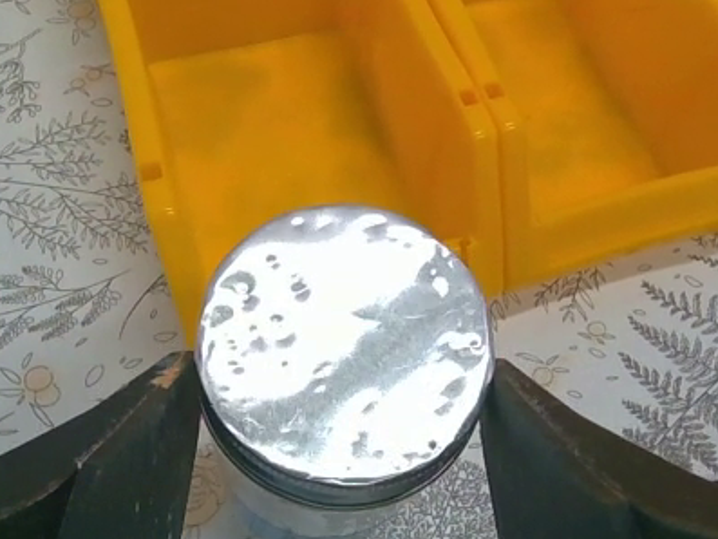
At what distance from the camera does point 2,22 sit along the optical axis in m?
0.348

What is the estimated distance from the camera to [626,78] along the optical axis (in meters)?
0.346

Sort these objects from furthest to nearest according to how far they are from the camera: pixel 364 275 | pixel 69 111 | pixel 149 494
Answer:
pixel 69 111, pixel 364 275, pixel 149 494

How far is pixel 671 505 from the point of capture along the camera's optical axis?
0.074 m

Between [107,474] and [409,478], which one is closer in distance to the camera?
[107,474]

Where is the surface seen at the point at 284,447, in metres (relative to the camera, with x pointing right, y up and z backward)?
(-0.013, -0.030, -0.119)

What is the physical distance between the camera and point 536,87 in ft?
1.165

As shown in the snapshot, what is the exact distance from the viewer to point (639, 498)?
3.01 inches

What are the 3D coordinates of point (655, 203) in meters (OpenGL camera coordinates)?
(0.118, 0.026, -0.285)

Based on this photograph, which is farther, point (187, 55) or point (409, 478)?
point (187, 55)

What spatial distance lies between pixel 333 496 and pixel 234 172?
0.218m

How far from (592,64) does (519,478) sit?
300mm

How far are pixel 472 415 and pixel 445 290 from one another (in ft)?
0.082

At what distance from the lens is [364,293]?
13.5 cm

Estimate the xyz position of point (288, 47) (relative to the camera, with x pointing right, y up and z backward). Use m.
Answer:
(-0.035, 0.109, -0.350)

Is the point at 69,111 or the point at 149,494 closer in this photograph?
the point at 149,494

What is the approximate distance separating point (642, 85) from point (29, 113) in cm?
28.6

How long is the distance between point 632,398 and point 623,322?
0.034 m

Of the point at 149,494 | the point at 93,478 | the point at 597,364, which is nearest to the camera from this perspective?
the point at 93,478

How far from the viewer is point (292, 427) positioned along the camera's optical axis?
12.1 cm

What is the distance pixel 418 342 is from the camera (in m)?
0.131

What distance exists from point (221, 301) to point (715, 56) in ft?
0.820

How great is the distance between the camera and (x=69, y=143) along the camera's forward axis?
1.050ft
